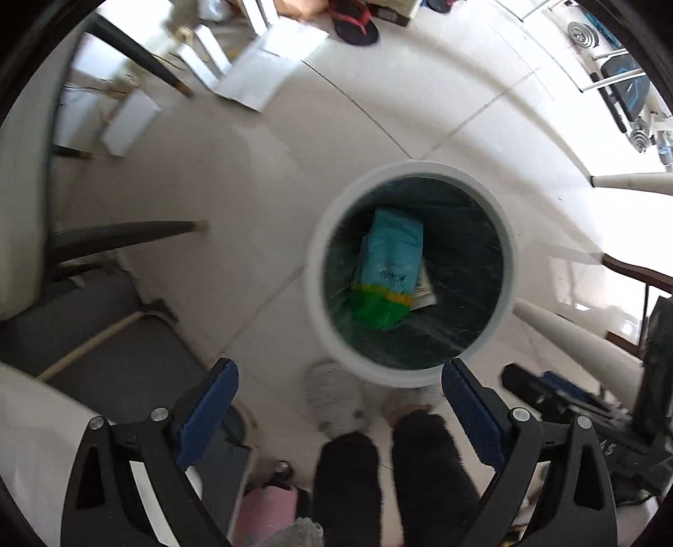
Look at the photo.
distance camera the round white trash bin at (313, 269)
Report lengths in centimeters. 24.8 cm
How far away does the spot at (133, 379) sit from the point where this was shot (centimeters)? 31.3 cm
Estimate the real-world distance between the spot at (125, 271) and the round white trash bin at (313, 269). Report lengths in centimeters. 46.5 cm
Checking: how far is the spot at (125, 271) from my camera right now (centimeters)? 41.1 cm
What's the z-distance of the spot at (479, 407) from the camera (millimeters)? 73 mm
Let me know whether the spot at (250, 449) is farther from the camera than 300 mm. yes
